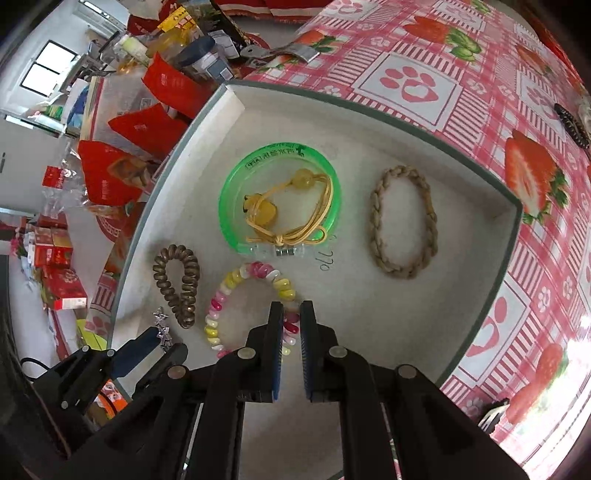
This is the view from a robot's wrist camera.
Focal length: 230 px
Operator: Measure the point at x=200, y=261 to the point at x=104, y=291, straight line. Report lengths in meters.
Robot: Roughly 0.131 m.
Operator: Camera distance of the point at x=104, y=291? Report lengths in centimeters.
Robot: 17.3 cm.
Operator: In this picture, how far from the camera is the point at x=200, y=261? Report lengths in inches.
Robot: Estimated at 6.1 in.
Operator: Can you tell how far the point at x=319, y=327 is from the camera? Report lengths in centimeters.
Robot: It's about 9.7 cm away.
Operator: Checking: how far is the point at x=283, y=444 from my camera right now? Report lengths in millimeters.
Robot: 127 mm from the camera.
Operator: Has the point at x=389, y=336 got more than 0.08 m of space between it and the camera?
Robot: yep
